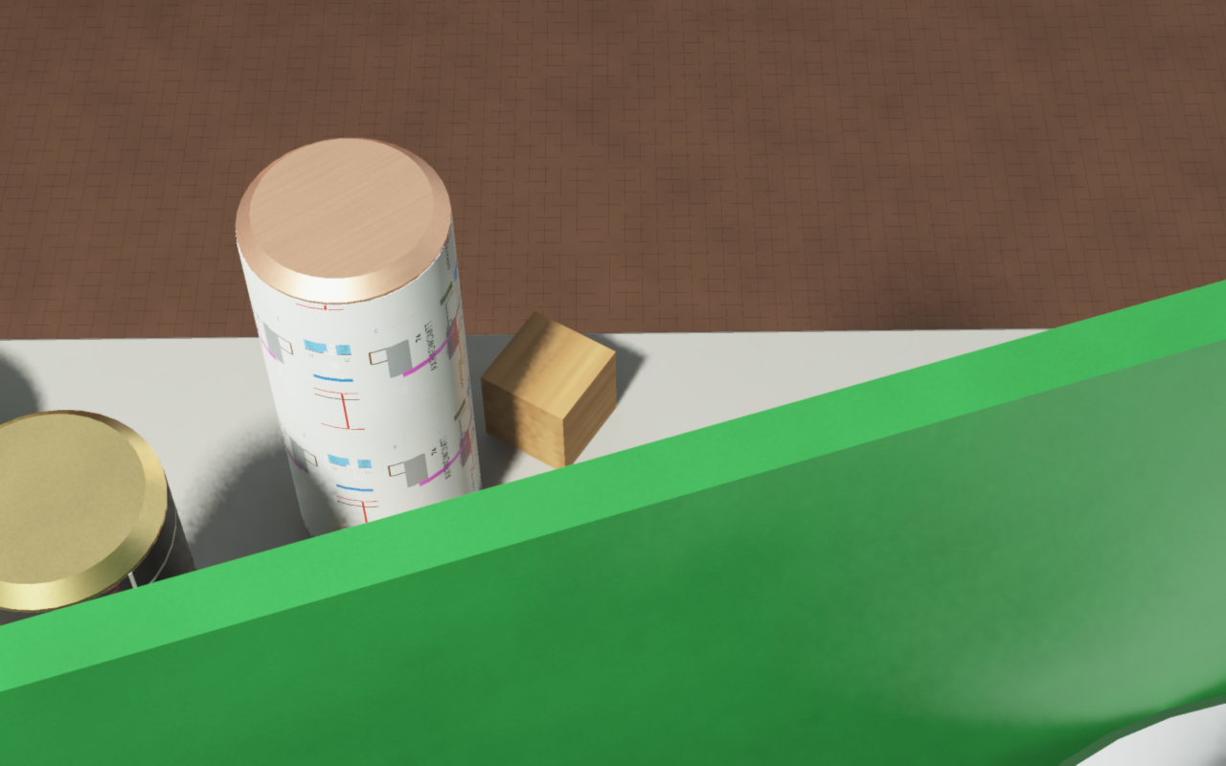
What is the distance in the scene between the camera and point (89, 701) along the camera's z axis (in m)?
0.364

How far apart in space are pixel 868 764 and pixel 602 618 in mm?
121

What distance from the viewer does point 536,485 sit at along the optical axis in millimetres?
376

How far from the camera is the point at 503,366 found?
0.629 meters

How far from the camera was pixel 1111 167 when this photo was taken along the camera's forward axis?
1.822m

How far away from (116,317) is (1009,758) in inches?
52.12

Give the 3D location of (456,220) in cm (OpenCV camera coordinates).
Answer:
(-13.0, -13.5, 179.5)

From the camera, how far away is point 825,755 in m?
0.483

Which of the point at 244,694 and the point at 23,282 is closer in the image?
the point at 244,694

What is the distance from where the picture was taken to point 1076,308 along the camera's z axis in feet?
5.689

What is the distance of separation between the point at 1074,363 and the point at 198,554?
316 mm

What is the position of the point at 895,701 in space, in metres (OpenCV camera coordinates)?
(0.062, 0.070, 0.472)

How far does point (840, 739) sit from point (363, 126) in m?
1.436

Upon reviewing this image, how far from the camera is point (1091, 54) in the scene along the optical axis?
190.0cm

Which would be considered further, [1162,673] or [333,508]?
[333,508]

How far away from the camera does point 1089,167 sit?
5.979 ft

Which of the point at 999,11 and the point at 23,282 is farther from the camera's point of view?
the point at 999,11
